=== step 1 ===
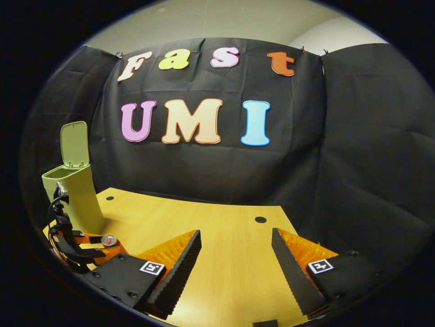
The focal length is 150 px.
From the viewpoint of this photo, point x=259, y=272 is 31.3 cm away.
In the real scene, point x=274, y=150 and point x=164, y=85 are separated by 87.1 cm, point to point.
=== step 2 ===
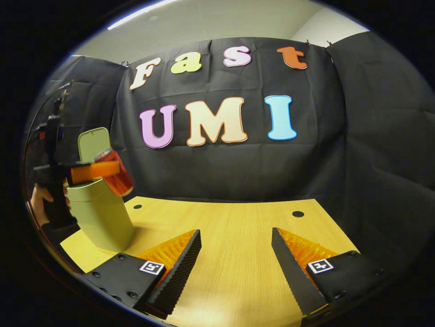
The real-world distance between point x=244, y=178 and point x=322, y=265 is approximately 79.3 cm.
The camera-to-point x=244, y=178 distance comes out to 84.0 cm.
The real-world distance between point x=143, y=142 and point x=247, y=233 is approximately 91.3 cm.
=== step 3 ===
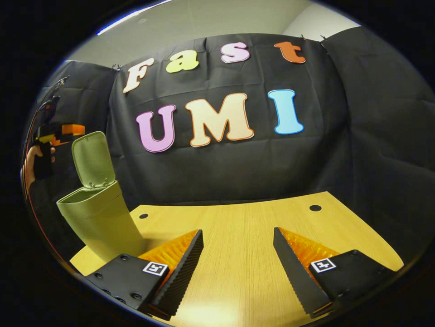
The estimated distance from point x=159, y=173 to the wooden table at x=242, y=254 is 73.0 cm.
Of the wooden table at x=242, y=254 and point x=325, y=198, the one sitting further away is point x=325, y=198.
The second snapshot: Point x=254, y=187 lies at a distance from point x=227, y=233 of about 41.4 cm.
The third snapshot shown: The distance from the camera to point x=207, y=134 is 81.6 cm.
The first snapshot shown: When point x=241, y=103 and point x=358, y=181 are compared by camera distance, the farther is point x=241, y=103.
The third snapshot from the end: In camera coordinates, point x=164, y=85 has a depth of 84.8 cm.
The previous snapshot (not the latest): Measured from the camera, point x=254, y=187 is 83.9 cm away.
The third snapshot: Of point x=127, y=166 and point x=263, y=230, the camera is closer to point x=263, y=230.
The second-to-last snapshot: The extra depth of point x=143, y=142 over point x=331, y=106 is 26.8 cm.
